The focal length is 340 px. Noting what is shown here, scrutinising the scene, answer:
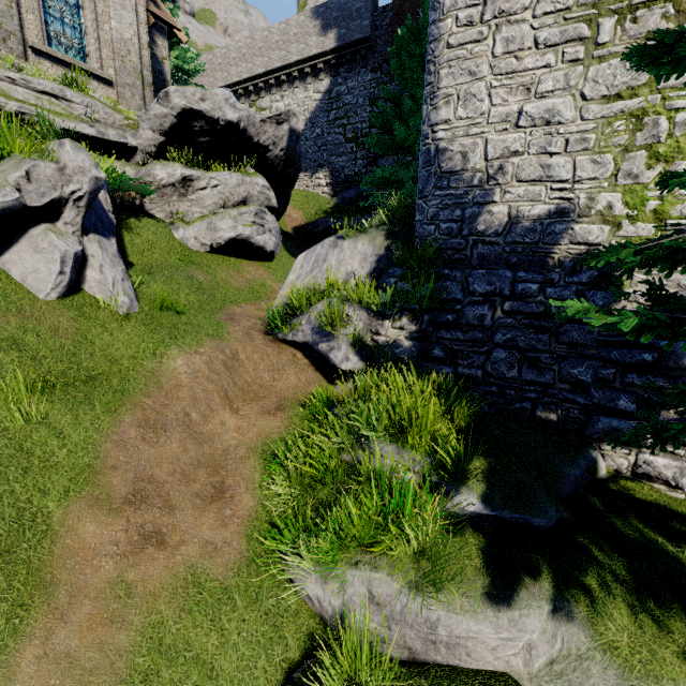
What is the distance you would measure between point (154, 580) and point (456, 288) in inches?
245

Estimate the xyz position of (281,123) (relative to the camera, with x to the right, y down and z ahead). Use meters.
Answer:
(-2.43, -8.64, 13.52)

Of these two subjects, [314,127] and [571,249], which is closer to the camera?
[571,249]

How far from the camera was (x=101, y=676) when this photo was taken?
3135 mm

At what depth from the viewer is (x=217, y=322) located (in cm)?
784

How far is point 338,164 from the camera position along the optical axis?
2225 cm

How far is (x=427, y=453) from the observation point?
480 centimetres

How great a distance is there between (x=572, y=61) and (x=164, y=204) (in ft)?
36.9

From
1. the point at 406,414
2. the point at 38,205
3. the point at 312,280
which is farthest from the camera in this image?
the point at 312,280

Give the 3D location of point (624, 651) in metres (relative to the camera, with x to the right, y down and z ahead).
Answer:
(2.79, 3.06, 3.40)

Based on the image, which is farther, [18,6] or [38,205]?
[18,6]

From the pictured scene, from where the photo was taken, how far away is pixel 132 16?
13.4m

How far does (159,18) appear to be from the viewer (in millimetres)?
16828

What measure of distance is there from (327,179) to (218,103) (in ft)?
37.8

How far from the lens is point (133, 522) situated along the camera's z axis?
4133 millimetres

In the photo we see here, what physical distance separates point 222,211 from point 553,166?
951 centimetres

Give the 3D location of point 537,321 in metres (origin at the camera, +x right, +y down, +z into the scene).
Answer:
(3.34, -0.38, 5.89)

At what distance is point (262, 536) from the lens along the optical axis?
181 inches

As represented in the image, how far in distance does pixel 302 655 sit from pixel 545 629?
261 cm

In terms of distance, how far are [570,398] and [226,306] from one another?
8019 mm

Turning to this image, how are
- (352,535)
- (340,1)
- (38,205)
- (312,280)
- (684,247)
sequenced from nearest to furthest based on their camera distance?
1. (684,247)
2. (352,535)
3. (38,205)
4. (312,280)
5. (340,1)

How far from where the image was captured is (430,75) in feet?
22.2

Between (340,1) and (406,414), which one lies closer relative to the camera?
(406,414)
